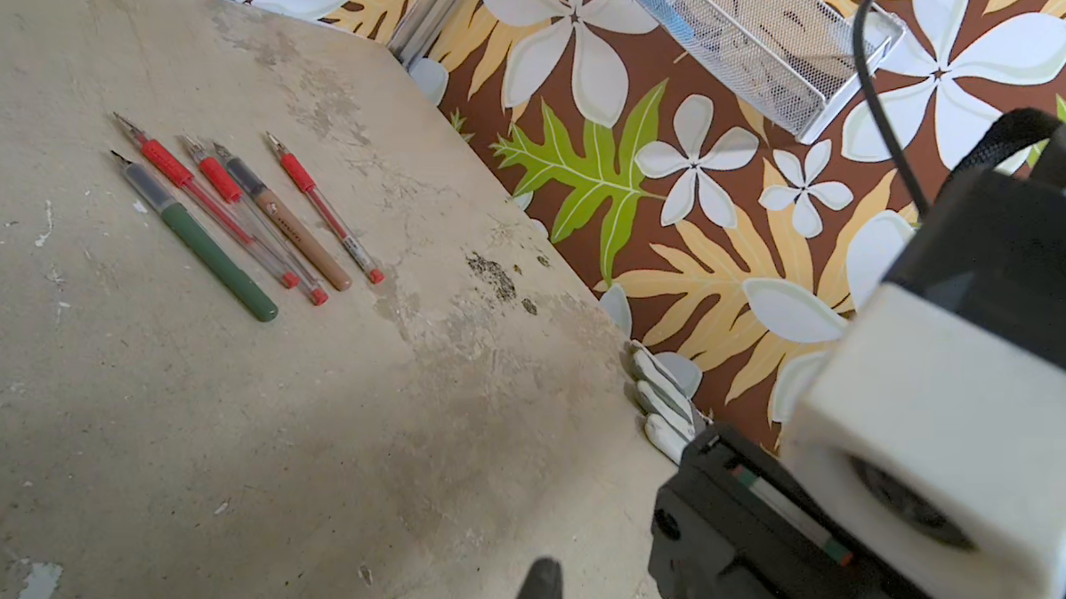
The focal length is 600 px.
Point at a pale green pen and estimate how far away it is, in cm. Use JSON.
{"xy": [141, 177], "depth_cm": 33.5}
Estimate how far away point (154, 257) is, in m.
0.32
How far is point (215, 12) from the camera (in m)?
0.52
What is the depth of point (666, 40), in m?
0.71
